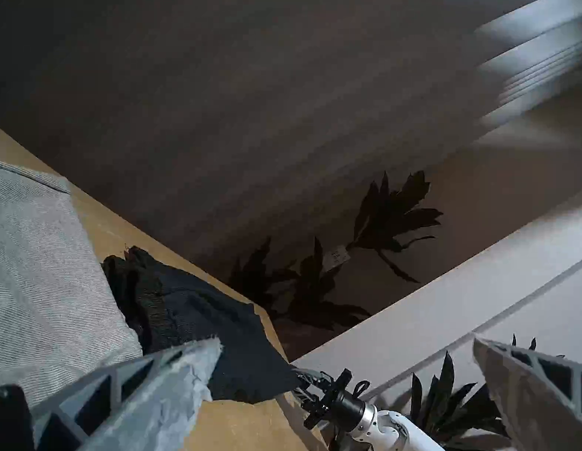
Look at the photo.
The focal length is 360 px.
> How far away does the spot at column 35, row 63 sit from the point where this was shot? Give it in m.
0.774
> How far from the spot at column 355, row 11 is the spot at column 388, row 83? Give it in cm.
33.9
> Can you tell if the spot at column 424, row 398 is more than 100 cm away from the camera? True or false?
True.
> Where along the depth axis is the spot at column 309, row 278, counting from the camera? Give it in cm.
156.1
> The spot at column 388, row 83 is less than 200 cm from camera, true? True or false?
True.
